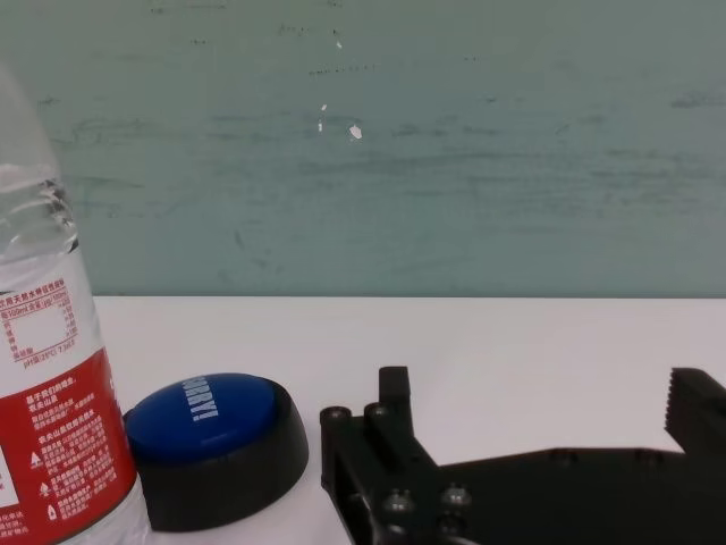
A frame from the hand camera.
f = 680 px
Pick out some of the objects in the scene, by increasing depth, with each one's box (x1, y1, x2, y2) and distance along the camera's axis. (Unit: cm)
clear plastic water bottle: [0, 65, 150, 545]; 22.1 cm
blue push button: [126, 374, 277, 463]; 28.6 cm

